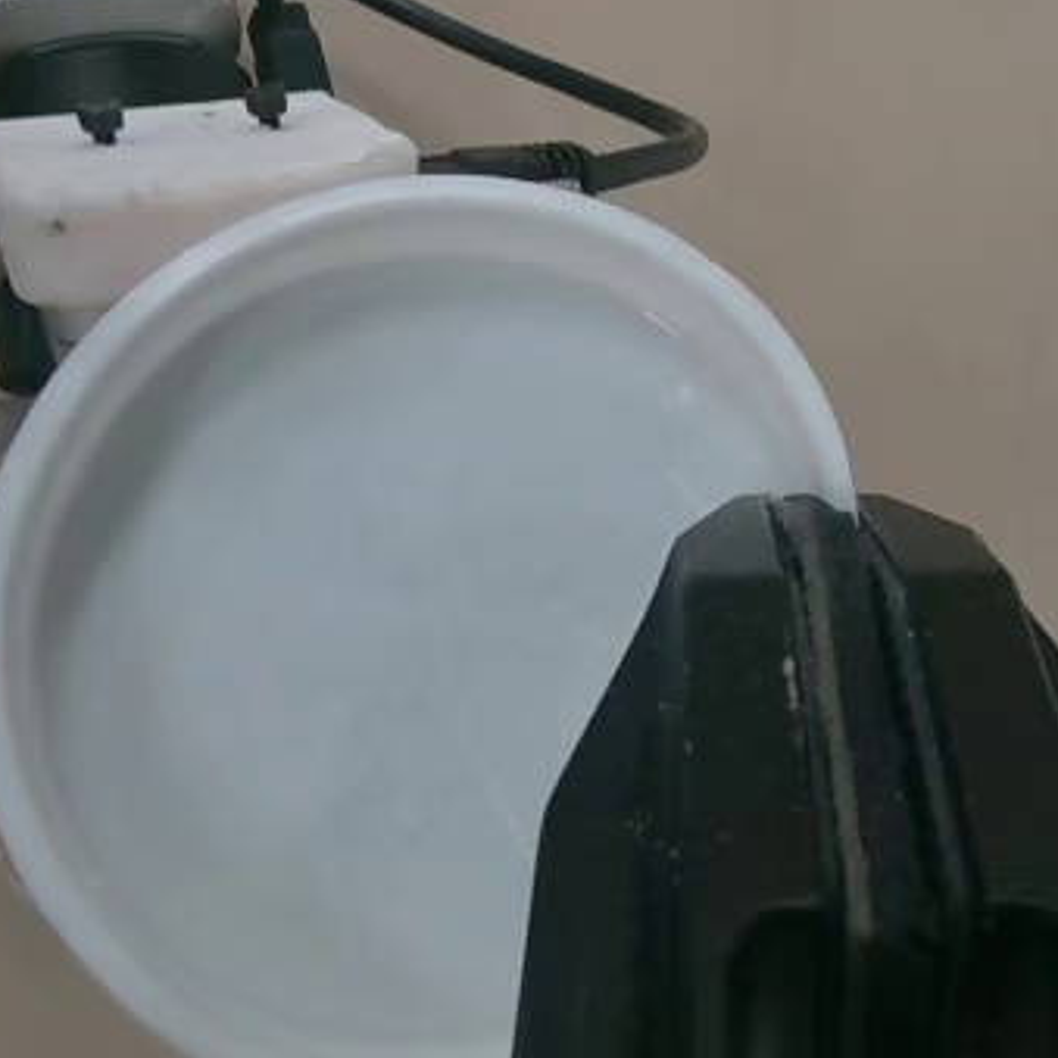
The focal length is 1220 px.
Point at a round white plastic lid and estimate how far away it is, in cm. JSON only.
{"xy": [329, 522], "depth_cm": 10.0}
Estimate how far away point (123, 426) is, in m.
0.092
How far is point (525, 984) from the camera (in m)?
0.059
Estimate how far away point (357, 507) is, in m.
0.101
